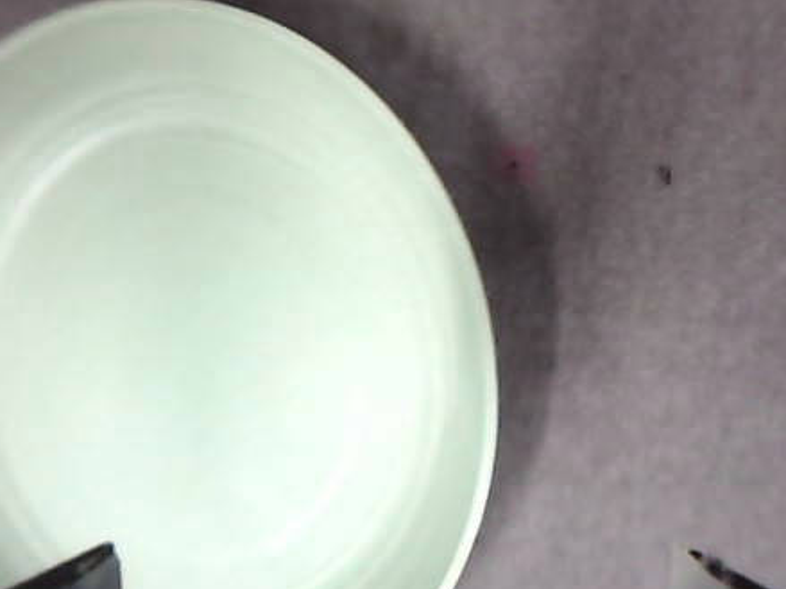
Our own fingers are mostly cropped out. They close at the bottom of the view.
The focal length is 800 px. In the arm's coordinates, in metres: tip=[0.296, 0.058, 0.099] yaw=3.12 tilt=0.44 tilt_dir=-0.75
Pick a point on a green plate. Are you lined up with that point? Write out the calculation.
Green plate: pixel (176, 360)
Spot straight below the gripper: (520, 483)
Offset right in the picture ≈ -0.105 m
Offset up in the picture ≈ 0.031 m
Picture right, in the arm's axes = (cos(yaw), sin(yaw)) = (cos(3.12), sin(3.12)) = (-1.000, 0.022)
Picture up, in the arm's axes = (-sin(yaw), cos(yaw)) = (-0.022, -1.000)
Move = offset right × picture right + offset up × picture up = -0.105 × (-1.000, 0.022) + 0.031 × (-0.022, -1.000) = (0.104, -0.033) m
Goal = tip + move = (0.296, 0.058) + (0.104, -0.033) = (0.400, 0.025) m
Distance to move = √(0.104² + (-0.033)²) = 0.109 m
Lined up (within 0.02 m)? 0.109 ≥ 0.02, so no
